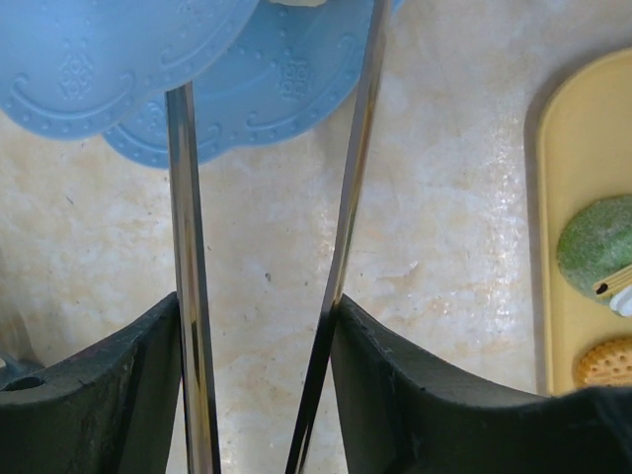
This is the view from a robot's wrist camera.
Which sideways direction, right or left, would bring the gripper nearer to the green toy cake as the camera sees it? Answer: Right.
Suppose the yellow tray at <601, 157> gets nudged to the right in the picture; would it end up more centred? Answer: No.
